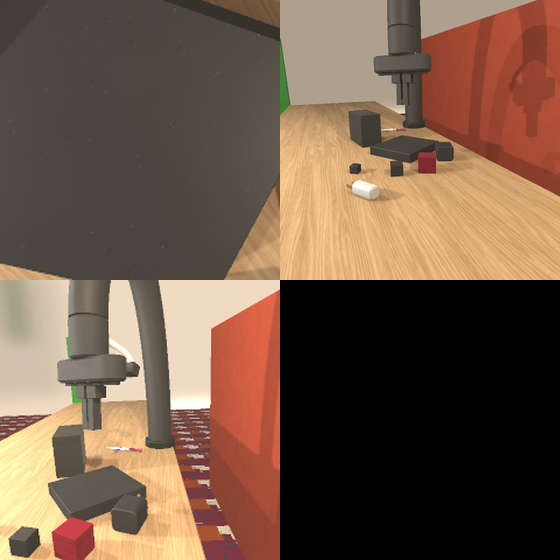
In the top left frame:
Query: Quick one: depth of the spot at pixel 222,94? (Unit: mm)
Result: approximately 207 mm
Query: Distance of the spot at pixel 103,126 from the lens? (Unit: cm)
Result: approximately 21.3 cm
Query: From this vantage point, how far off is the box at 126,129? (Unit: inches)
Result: approximately 8.4 in
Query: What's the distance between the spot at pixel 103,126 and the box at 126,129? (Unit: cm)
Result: approximately 1.0 cm
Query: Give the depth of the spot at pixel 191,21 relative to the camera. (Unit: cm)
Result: approximately 19.3 cm
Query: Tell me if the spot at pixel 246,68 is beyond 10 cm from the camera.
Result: yes
